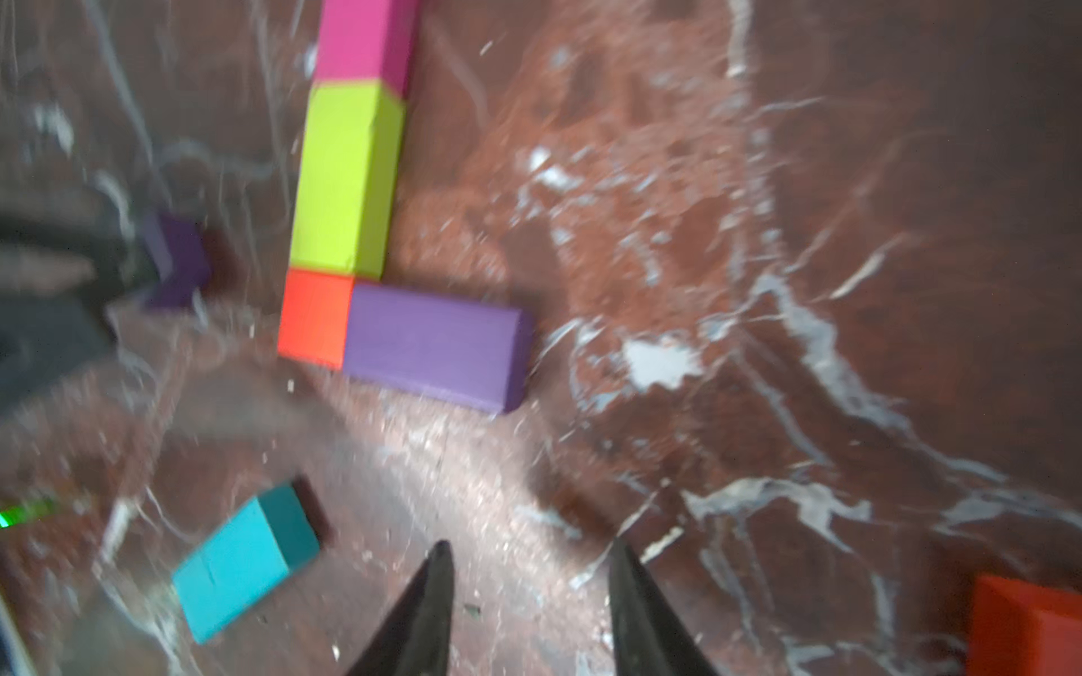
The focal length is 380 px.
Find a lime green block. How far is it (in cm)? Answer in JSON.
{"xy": [355, 111], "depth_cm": 12.8}
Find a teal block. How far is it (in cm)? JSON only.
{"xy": [265, 543], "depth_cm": 13.9}
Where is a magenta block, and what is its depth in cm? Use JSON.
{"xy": [366, 29], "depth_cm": 12.7}
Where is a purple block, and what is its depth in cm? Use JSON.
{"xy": [434, 346], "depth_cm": 11.7}
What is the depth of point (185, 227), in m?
0.170
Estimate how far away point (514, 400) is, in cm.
11.5
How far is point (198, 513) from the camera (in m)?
0.173
